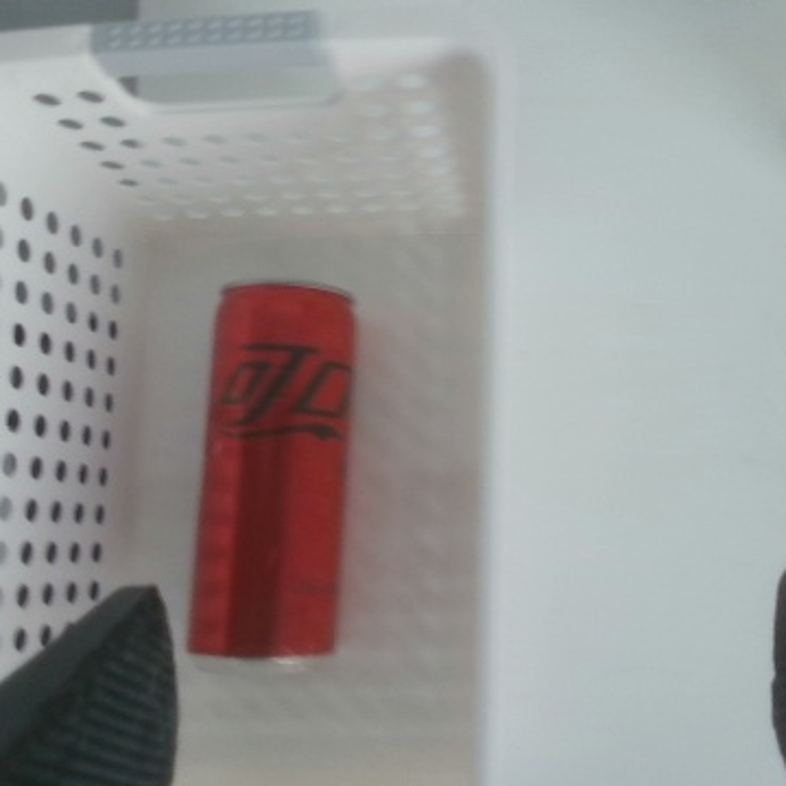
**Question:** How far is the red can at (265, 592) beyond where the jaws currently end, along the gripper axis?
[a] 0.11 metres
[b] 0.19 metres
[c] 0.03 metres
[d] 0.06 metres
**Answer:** b

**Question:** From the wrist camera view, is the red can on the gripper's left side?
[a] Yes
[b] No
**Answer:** a

